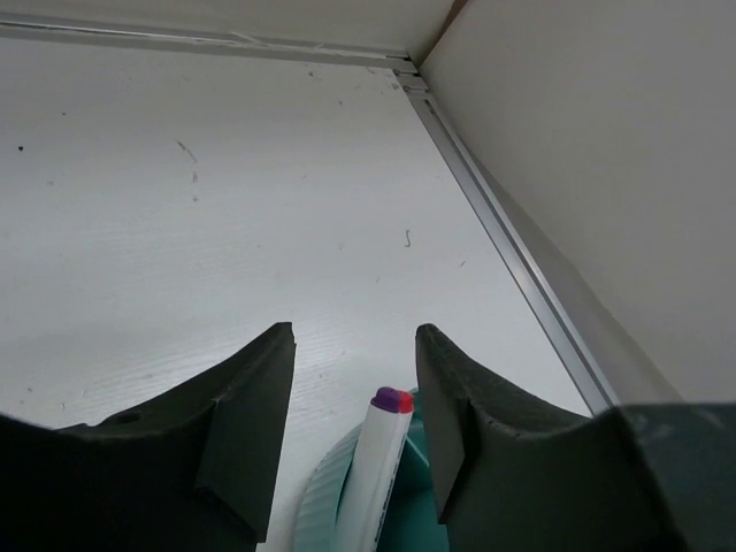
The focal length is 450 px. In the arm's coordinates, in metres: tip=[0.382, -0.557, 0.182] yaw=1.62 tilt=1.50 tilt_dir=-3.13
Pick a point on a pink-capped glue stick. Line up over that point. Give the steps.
Pink-capped glue stick: at (366, 491)
Where the gripper would land: (257, 447)
Error right in the picture ≈ 0.033 m
Error up in the picture ≈ -0.037 m
Picture right, in the arm's axes = (cos(yaw), sin(yaw)) = (cos(1.62), sin(1.62)) = (-0.049, 0.999)
Picture up, in the arm's axes = (-sin(yaw), cos(yaw)) = (-0.999, -0.049)
Move = error right × picture right + error up × picture up = 0.033 × (-0.049, 0.999) + (-0.037) × (-0.999, -0.049) = (0.035, 0.035) m
New position = tip + move = (0.382, -0.557) + (0.035, 0.035) = (0.417, -0.522) m
Length of the move = √(0.035² + 0.035²) = 0.049 m
Lined up already (within 0.02 m)? 0.049 ≥ 0.02, so no
